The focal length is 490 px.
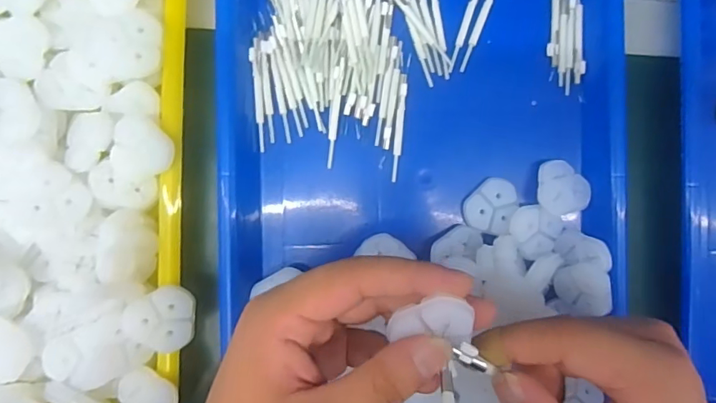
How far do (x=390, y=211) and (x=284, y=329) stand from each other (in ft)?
0.433

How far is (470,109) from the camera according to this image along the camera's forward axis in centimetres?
31.8

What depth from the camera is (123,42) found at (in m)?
0.292

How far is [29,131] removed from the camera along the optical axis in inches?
11.57

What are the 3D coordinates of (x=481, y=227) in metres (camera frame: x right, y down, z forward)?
(0.081, 0.017, 0.314)

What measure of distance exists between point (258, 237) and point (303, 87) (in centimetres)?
9.9

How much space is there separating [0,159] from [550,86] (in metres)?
0.324

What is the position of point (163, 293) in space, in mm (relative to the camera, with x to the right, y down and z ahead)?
(-108, 52, 298)

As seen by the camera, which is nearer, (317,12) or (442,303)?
(442,303)

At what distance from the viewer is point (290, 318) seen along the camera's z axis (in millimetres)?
208

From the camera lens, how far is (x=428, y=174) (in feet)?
1.046

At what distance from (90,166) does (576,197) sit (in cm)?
29.3

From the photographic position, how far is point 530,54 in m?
0.311

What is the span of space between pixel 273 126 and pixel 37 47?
0.137 m

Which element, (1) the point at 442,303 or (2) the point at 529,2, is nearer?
(1) the point at 442,303

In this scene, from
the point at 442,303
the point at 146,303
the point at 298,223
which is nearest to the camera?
the point at 442,303

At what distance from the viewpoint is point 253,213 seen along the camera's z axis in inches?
12.59

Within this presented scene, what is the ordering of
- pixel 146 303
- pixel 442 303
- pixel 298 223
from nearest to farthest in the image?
pixel 442 303 → pixel 146 303 → pixel 298 223

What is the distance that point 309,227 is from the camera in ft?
1.072

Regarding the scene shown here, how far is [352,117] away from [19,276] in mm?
209

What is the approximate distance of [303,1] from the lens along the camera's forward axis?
1.008ft

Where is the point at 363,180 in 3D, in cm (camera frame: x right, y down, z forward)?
(0.5, -1.4, 32.2)
